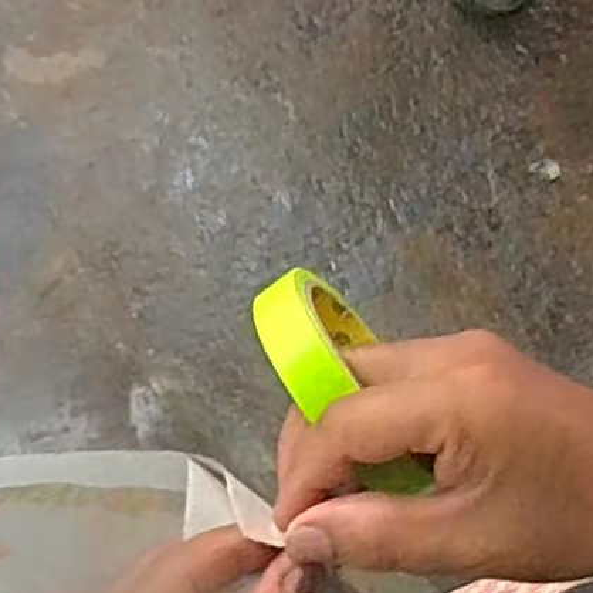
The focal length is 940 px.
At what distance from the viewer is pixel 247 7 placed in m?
1.622

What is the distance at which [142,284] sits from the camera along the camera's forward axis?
153.9cm

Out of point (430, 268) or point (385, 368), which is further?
point (430, 268)

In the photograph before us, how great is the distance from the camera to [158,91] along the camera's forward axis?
159.7cm

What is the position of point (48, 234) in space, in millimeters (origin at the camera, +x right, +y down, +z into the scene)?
(-402, -102, 1558)

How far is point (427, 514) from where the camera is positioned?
28.6 centimetres

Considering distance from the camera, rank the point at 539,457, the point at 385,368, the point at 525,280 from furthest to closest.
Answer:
the point at 525,280, the point at 385,368, the point at 539,457

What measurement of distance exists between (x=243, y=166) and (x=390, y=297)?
1.079ft

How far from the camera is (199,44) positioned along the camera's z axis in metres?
1.614

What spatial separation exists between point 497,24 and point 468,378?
1.425m

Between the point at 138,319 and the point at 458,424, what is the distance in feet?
4.197

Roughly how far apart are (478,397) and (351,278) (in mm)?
1224

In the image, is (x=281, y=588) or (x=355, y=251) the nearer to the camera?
(x=281, y=588)

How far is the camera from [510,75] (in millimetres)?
1573

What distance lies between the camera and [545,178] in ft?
4.987

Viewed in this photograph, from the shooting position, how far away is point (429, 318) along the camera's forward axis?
150.0 cm

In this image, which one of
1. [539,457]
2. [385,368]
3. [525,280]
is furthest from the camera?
[525,280]

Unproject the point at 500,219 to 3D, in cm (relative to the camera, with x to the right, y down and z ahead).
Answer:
(33.3, -12.6, 151.6)

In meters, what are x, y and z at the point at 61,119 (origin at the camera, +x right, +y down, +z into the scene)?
(-0.391, -0.296, 1.581)

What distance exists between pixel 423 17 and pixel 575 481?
143.2 cm

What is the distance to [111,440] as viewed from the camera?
1486 mm

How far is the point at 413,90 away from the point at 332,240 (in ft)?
0.994

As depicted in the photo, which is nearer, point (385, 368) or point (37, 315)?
point (385, 368)
